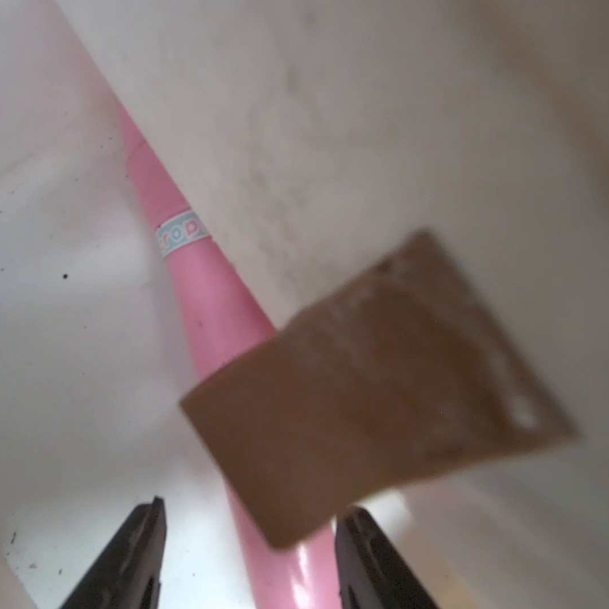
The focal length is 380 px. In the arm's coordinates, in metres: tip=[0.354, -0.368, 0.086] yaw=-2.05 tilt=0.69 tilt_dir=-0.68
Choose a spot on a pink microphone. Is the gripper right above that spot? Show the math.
Pink microphone: at (211, 306)
Spot straight below the gripper: (223, 471)
Error right in the image ≈ -0.009 m
Error up in the image ≈ 0.056 m
Image right, in the arm's axes = (cos(yaw), sin(yaw)) = (cos(-2.05), sin(-2.05)) = (-0.461, -0.887)
Image up, in the arm's axes = (-sin(yaw), cos(yaw)) = (0.887, -0.461)
Move = error right · image right + error up · image up = -0.009 · (-0.461, -0.887) + 0.056 · (0.887, -0.461) = (0.054, -0.018) m
New position = tip + move = (0.354, -0.368) + (0.054, -0.018) = (0.408, -0.386) m
Distance to move = √(0.054² + (-0.018)²) = 0.057 m
Lined up (within 0.02 m)? 0.057 ≥ 0.02, so no
